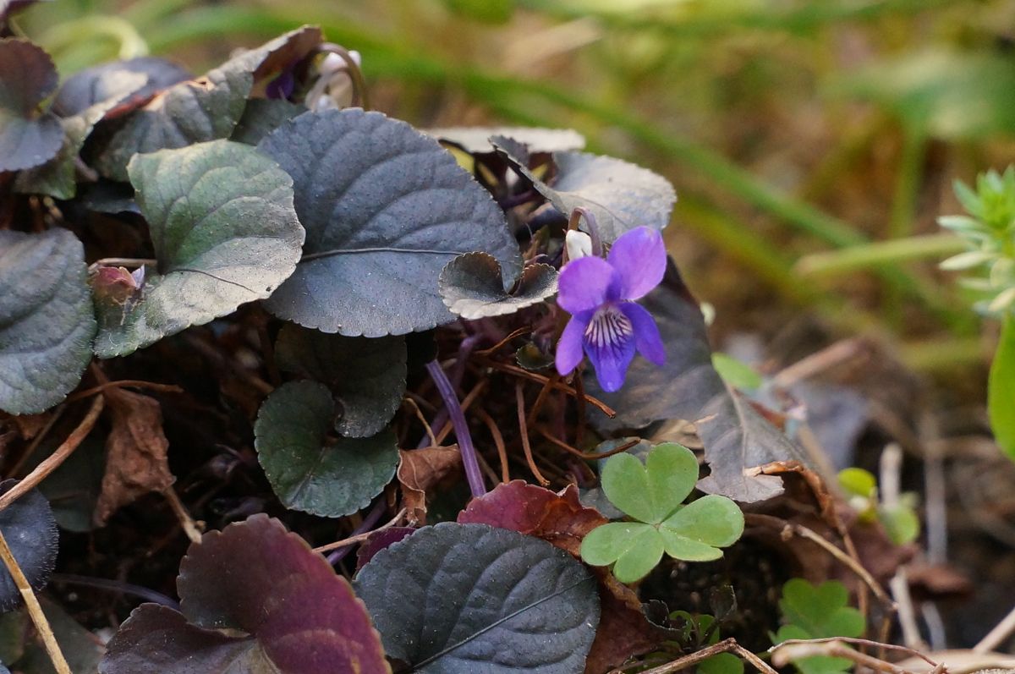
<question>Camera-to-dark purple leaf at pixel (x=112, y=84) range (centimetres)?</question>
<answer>14.7 centimeters</answer>
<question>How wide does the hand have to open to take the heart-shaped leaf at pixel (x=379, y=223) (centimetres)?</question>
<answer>2.5 centimeters</answer>
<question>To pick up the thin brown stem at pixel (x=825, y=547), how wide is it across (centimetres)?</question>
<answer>0.1 centimeters</answer>
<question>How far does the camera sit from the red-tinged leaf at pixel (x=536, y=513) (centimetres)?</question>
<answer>12.5 centimeters</answer>
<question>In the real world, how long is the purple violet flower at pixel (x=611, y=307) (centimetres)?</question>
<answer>1.6 centimeters</answer>
